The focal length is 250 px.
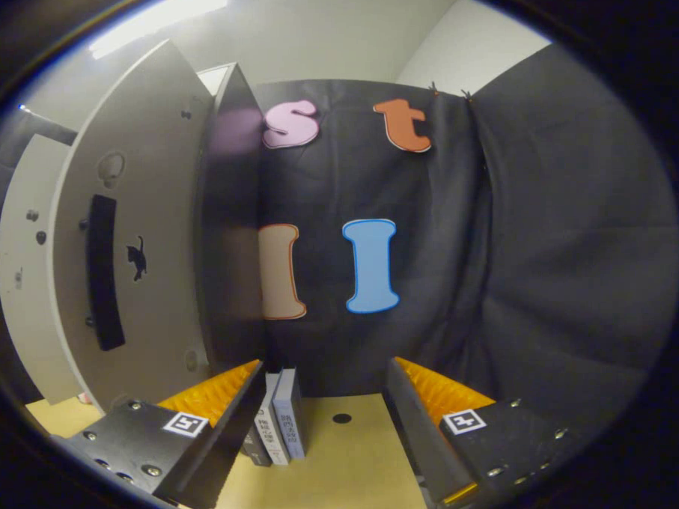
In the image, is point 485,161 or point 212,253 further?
point 485,161

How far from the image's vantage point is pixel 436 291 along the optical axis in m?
0.718

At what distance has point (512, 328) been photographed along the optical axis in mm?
578

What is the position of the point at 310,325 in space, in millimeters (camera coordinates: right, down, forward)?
(-88, 249, 702)

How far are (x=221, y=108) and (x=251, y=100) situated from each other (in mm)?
264

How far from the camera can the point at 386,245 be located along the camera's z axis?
71.3cm

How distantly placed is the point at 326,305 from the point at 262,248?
273mm

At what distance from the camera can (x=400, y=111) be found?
710 mm

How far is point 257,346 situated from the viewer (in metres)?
0.567

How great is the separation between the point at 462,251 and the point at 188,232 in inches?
28.97

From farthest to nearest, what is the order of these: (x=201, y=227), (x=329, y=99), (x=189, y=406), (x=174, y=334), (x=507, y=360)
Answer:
(x=329, y=99)
(x=507, y=360)
(x=201, y=227)
(x=174, y=334)
(x=189, y=406)

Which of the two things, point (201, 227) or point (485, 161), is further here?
point (485, 161)

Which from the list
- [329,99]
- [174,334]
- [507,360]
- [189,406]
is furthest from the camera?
[329,99]

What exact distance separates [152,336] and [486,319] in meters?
0.884

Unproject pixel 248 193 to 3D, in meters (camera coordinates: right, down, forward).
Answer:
(-0.238, -0.186, 0.587)

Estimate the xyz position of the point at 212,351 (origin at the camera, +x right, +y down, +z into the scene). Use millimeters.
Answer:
(-207, 180, 325)

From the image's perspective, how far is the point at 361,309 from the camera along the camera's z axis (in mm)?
713

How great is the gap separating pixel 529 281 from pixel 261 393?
725 mm

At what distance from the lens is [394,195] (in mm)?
712

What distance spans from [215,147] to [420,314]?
0.755m

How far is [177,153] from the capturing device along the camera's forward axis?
0.916ft

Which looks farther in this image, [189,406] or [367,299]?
[367,299]

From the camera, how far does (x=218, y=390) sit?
9.5cm
